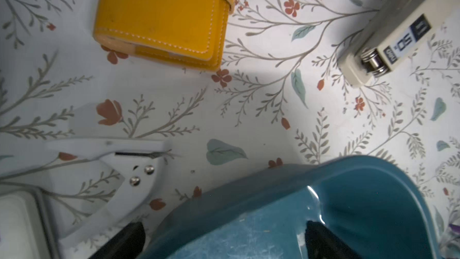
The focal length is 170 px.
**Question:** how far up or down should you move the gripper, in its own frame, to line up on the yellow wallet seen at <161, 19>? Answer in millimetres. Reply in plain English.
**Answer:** The gripper's vertical error to the yellow wallet seen at <161, 19>, expressed in its own frame, is 98 millimetres up.

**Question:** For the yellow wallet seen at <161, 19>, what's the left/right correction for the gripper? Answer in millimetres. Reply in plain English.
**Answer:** The horizontal offset in the image from the tool tip to the yellow wallet seen at <161, 19> is 36 millimetres left.

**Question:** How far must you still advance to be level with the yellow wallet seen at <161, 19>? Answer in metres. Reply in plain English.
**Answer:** Counting only the direction the gripper points, the yellow wallet seen at <161, 19> is ahead of the jaw tips by 0.058 metres.

